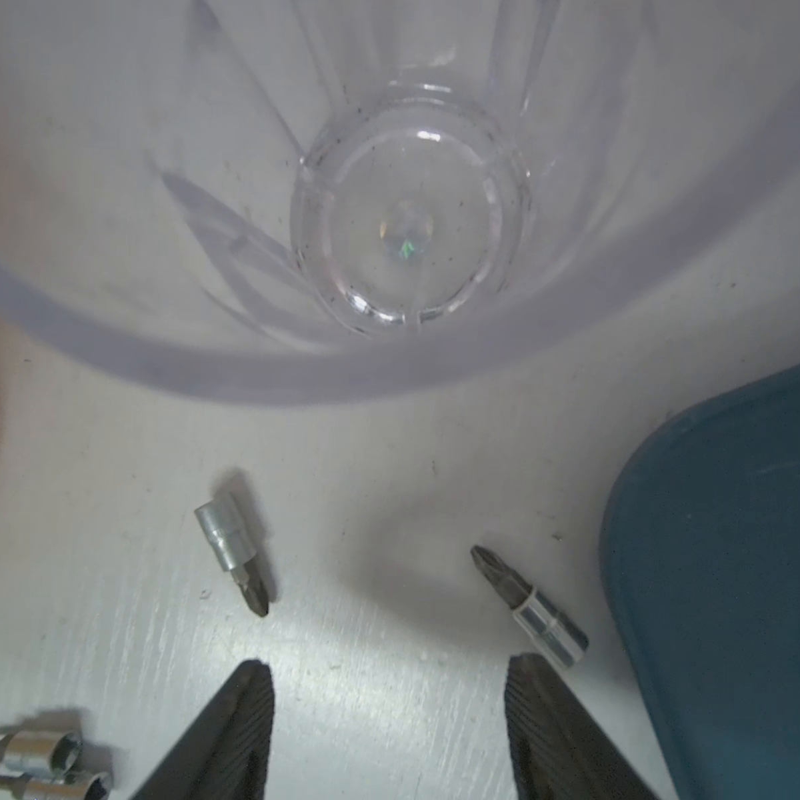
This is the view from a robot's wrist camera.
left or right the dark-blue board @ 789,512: Right
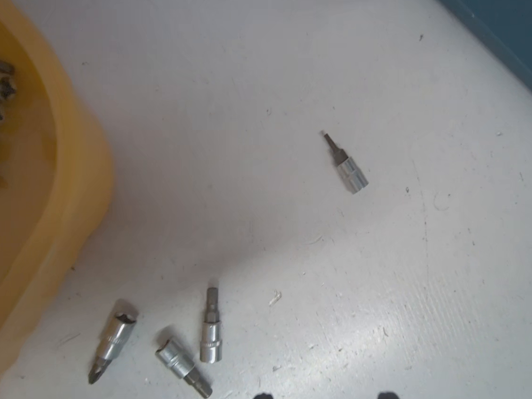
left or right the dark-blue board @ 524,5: Right
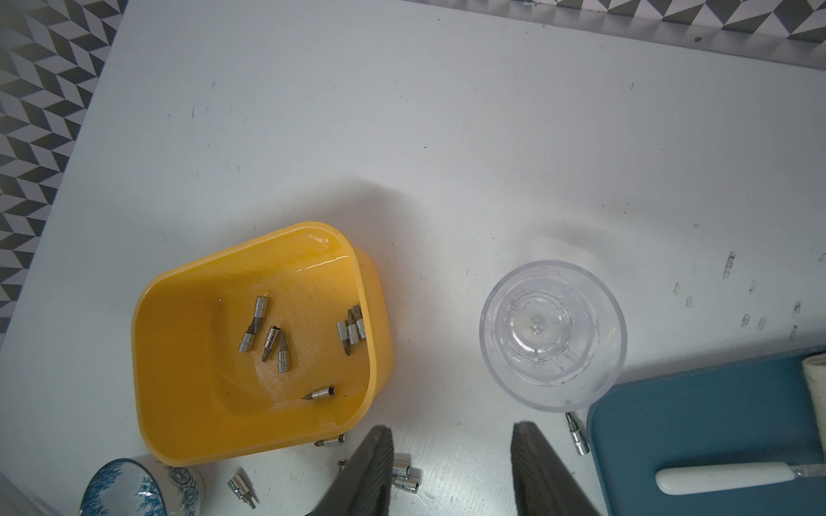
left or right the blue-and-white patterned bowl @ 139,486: Left
